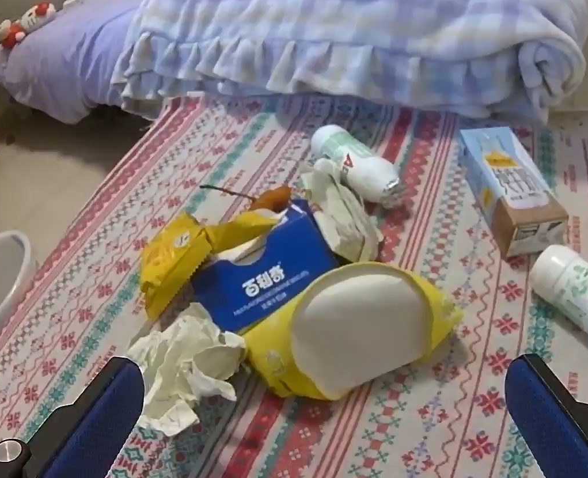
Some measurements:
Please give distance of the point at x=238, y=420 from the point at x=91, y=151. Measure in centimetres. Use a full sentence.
Measured in 3D, the distance from the point at x=238, y=420 to the point at x=91, y=151 is 125.3 centimetres.
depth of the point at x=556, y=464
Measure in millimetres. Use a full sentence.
In this image, the depth of the point at x=556, y=464 is roughly 62 millimetres.
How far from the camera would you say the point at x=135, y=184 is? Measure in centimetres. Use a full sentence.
The point at x=135, y=184 is at a depth of 46.5 centimetres.
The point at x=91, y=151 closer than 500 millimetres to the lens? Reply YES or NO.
NO
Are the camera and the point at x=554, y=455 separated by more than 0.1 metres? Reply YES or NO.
NO
